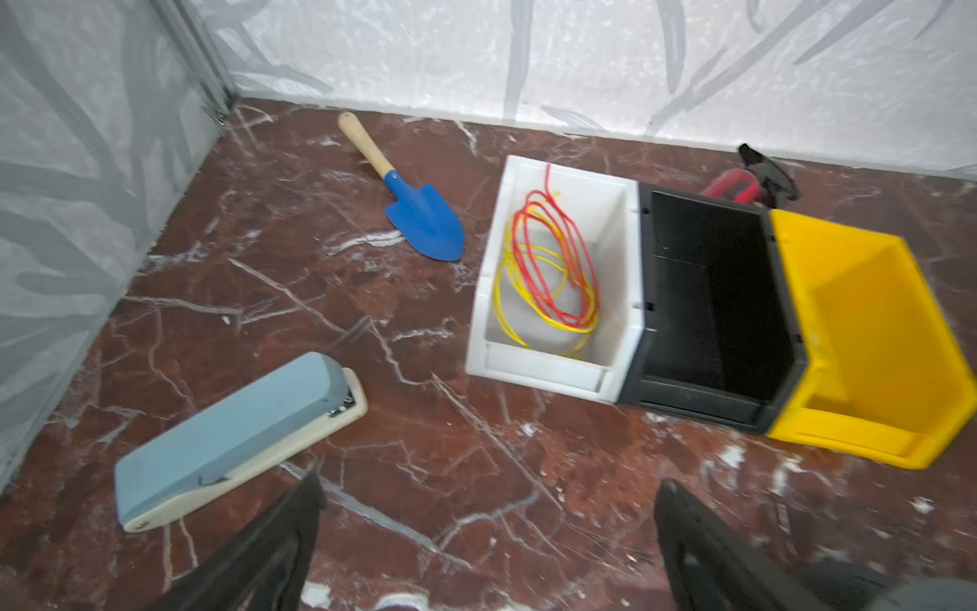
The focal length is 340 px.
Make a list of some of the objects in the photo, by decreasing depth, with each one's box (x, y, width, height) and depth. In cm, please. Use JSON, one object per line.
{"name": "red and black tool", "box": [701, 144, 99, 64], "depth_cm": 40.2}
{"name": "blue hand trowel", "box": [338, 112, 126, 149], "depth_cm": 36.7}
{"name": "white plastic bin", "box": [466, 156, 178, 247], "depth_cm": 32.6}
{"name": "black plastic bin", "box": [619, 185, 188, 248], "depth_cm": 32.4}
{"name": "red and yellow wire", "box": [493, 164, 106, 192], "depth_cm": 25.7}
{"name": "light blue stapler", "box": [114, 352, 253, 181], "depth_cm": 21.3}

